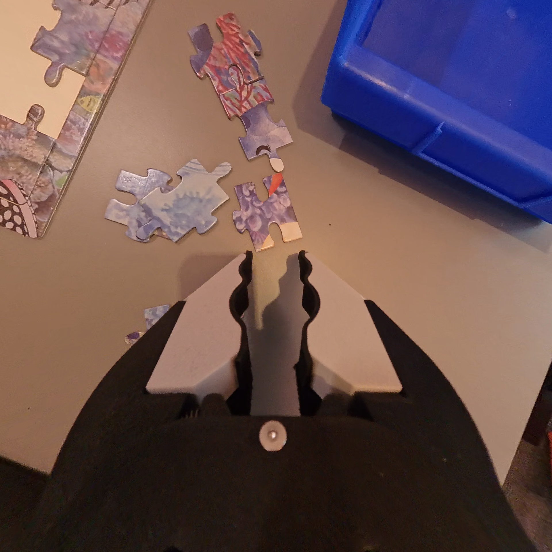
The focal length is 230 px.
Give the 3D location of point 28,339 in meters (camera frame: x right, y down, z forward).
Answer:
(-0.155, 0.040, 0.145)

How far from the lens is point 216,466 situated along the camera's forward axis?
45 mm

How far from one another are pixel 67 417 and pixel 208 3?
28.8cm

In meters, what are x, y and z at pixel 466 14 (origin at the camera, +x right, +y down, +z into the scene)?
(0.140, -0.192, 0.170)

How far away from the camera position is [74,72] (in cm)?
14.8

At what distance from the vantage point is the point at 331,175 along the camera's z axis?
163mm

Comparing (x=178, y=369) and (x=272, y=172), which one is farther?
(x=272, y=172)

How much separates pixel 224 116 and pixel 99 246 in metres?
0.120

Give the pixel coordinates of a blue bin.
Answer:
(448, 89)

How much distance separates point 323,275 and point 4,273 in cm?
19.4

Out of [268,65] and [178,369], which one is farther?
[268,65]

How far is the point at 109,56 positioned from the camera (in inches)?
5.91

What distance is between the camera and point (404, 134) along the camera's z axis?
132 millimetres

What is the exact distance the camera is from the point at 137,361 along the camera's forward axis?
0.069 m

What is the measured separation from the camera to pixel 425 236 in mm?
169

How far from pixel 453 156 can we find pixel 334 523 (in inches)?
6.66

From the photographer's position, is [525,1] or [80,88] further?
[525,1]

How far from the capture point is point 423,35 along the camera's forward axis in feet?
0.550
